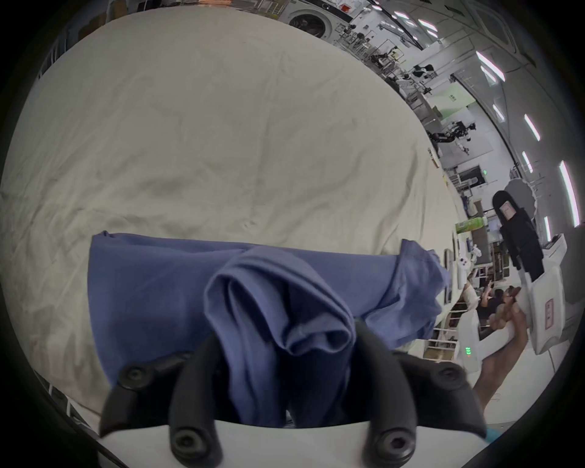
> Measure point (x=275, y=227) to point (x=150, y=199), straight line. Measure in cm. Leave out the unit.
10.6
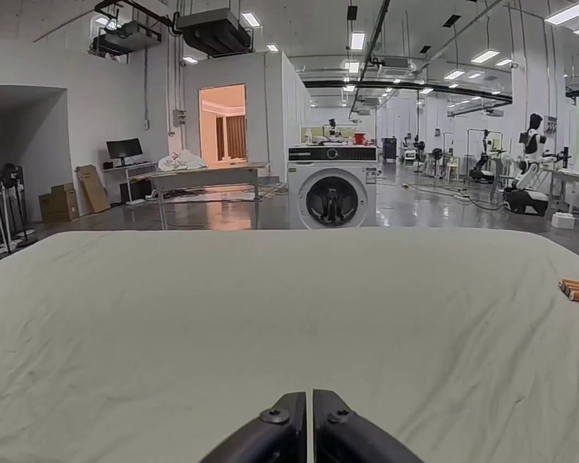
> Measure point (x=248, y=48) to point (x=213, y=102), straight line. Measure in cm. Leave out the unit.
160.4
